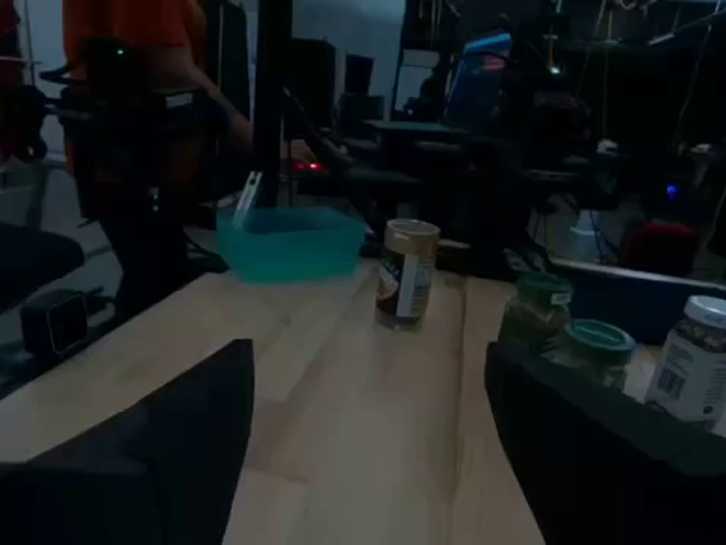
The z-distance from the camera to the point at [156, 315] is 20 inches.
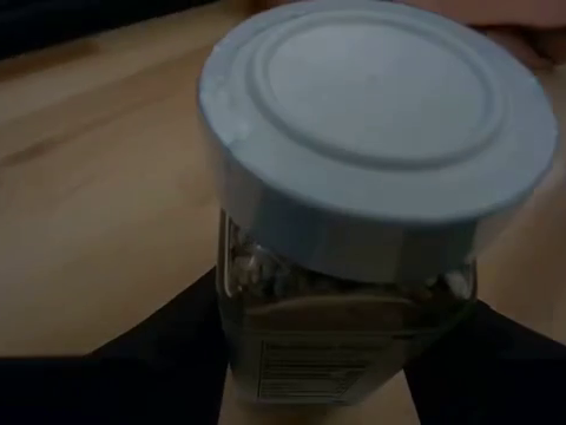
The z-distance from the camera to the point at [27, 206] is 6 inches.
